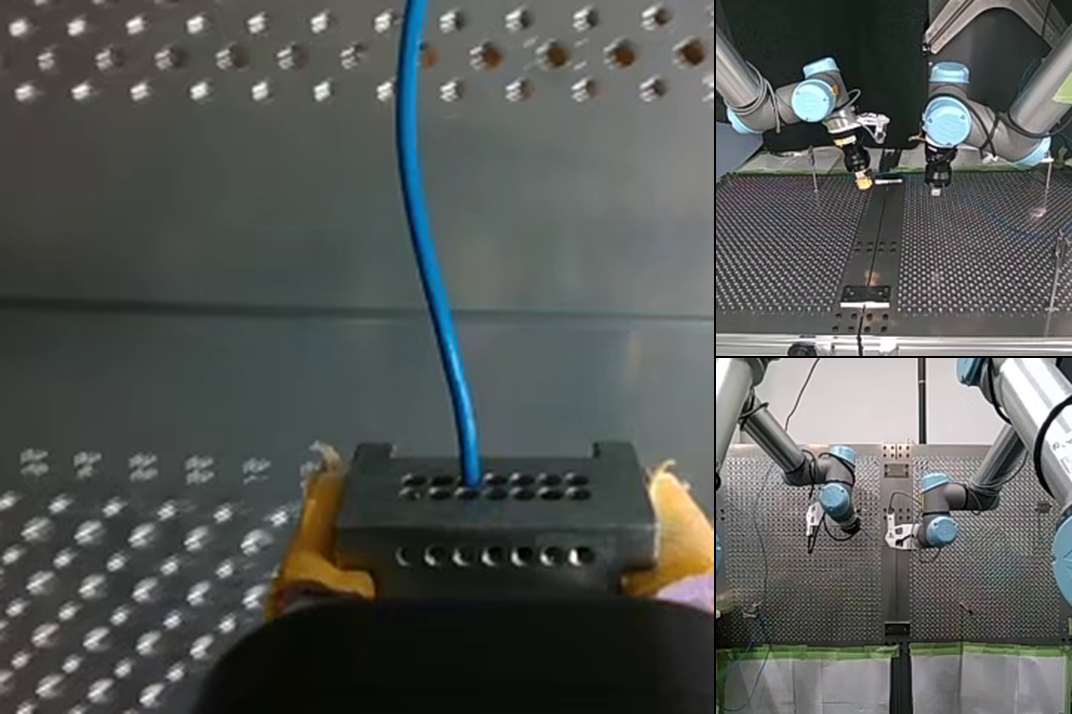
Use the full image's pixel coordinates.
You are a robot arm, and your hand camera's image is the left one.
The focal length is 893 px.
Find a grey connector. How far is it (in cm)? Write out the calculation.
Position in the image: (495, 504)
Opposite edges: (337, 521), (652, 517)
Size in the image = sqrt((652 - 337)**2 + (521 - 517)**2) = 315 px
True size ~ 4.1 cm
Depth = focal length * true size / size in the image = 893 * 4.1 / 315 = 11.6 cm
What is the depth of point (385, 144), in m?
0.279
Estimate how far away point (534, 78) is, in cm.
27.0
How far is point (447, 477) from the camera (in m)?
0.126
